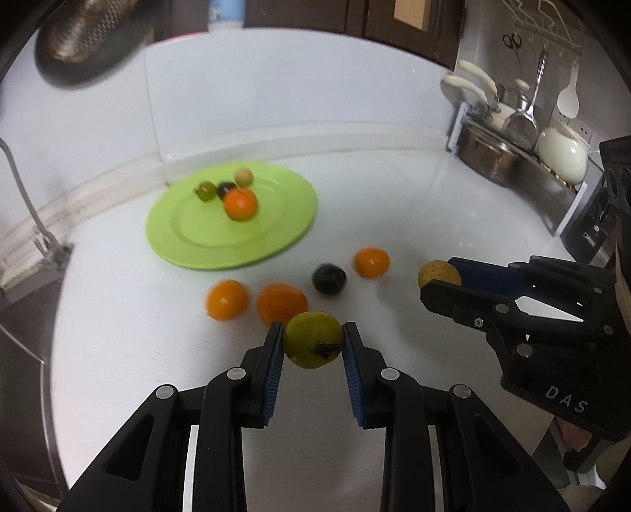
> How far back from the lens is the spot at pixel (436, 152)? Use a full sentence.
The estimated depth of the spot at pixel (436, 152) from the camera is 0.543m.
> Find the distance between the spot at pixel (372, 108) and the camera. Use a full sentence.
The distance between the camera and the spot at pixel (372, 108) comes out to 0.414m.
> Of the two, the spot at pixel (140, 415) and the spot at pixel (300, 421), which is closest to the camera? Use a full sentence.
Of the two, the spot at pixel (140, 415) and the spot at pixel (300, 421), the one nearest the camera is the spot at pixel (140, 415).
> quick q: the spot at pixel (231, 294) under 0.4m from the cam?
yes
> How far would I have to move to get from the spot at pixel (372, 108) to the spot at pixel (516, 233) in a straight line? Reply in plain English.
Straight-line distance, the spot at pixel (372, 108) to the spot at pixel (516, 233): 0.379m.
